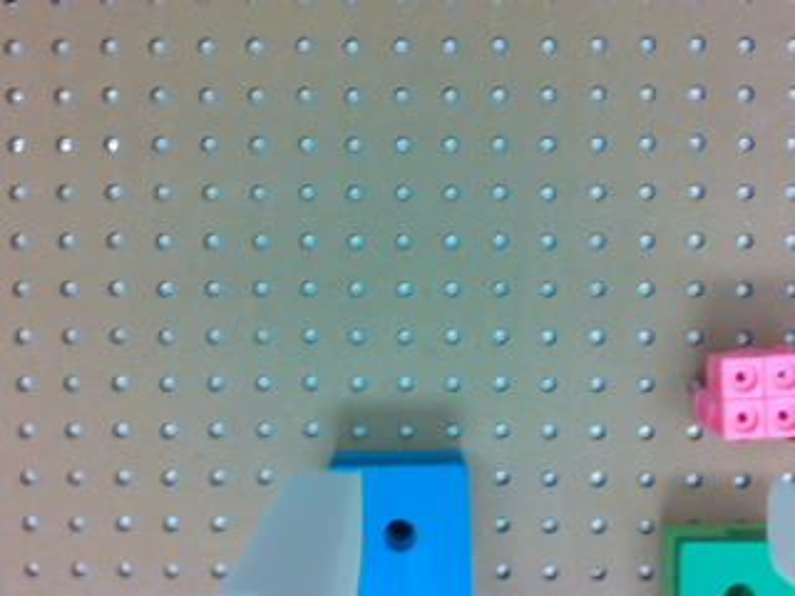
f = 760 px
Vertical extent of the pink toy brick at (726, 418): 0.038 m
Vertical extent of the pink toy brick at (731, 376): 0.038 m
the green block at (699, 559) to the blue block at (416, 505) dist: 0.138 m
